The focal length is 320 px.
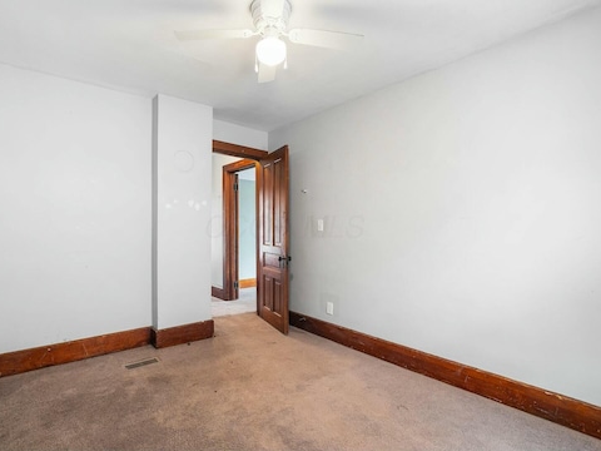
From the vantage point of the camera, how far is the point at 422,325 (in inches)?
109

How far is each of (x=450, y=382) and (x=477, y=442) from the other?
0.70m

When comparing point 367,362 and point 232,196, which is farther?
point 232,196

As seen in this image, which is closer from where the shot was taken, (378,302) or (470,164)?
(470,164)

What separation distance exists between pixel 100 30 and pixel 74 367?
2628 millimetres

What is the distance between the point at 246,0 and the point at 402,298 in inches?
100.0

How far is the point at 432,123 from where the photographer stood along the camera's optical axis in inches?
107

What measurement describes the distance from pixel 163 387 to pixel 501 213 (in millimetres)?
2769

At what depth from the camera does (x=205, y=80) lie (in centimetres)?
284

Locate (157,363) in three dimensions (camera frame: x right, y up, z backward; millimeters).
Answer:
(-1266, -1214, -2744)

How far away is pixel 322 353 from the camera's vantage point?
3.08 m

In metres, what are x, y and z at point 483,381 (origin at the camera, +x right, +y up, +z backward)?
(1.31, -1.12, -2.38)

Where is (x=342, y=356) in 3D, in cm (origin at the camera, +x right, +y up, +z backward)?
(38, -123, -304)

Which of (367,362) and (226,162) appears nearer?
(367,362)

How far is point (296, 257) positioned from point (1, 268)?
2.80 m

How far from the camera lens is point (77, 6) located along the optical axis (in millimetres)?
1837

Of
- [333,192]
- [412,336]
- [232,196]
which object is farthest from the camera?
[232,196]

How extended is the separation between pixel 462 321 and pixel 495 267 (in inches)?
19.1

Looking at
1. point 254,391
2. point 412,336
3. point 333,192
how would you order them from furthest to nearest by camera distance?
point 333,192 > point 412,336 > point 254,391

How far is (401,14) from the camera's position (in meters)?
1.99

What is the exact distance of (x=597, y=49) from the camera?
199cm

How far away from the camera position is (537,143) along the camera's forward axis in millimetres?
2191

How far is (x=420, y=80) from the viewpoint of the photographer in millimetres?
2777
